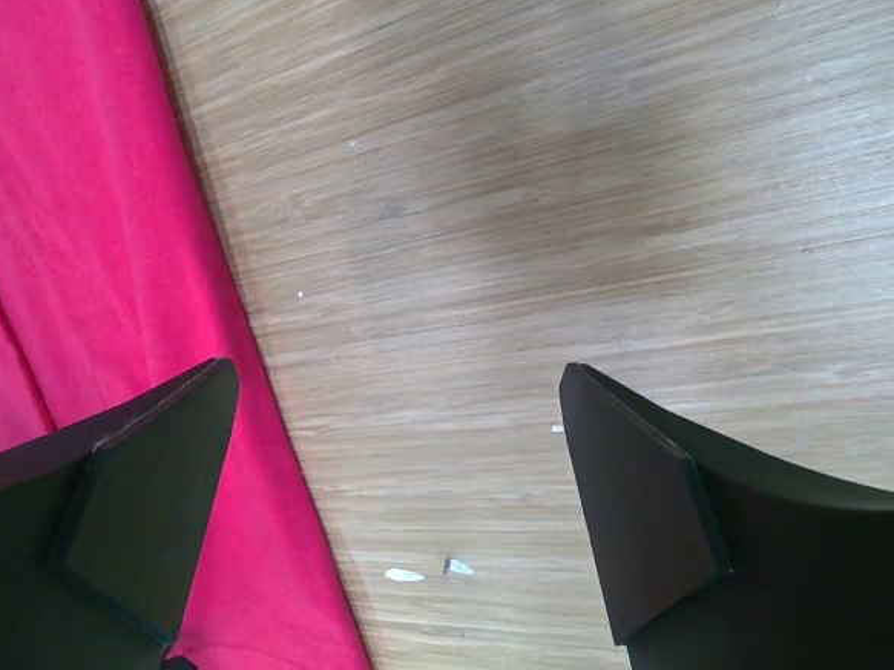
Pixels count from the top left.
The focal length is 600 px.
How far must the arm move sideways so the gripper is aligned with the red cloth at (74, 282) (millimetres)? Left by 141 millimetres.
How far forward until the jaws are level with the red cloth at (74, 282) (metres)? 0.09 metres.
